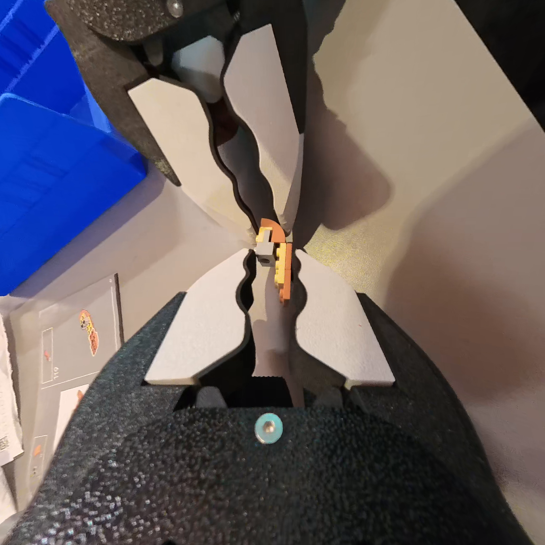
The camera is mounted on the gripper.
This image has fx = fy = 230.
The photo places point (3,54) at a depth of 0.25 m.
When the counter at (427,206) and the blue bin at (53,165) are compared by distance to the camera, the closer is the counter.
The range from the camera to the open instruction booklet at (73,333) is 0.23 m.
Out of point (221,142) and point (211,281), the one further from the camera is point (221,142).
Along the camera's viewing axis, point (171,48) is 0.10 m out.
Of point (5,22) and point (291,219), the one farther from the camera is point (5,22).
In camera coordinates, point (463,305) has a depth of 0.12 m.
